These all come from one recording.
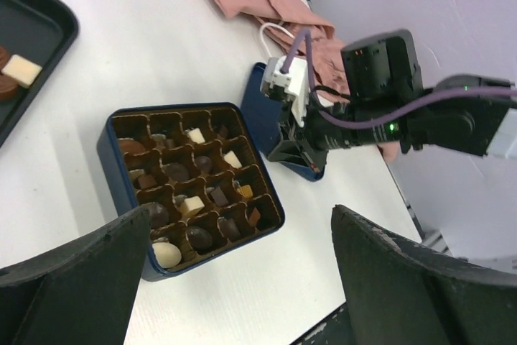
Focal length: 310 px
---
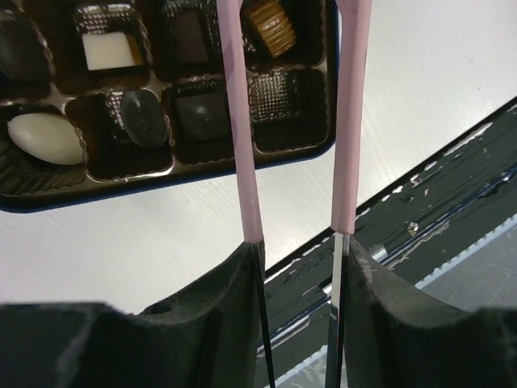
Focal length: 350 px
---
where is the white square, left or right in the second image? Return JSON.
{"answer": "left"}
